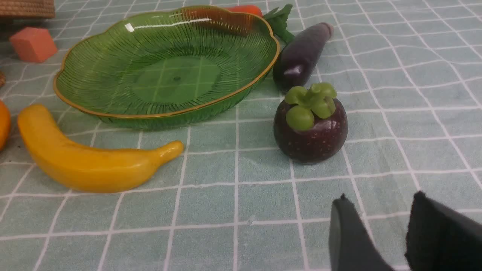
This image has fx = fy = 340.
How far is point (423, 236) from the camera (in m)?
0.105
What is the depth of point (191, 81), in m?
0.413
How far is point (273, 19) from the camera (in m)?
0.450
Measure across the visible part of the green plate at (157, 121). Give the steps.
Real span ≈ 23.9 cm
Edges: (53, 85), (279, 52)
Span in the image = √((279 - 53)² + (85 - 52)²) = 228 px
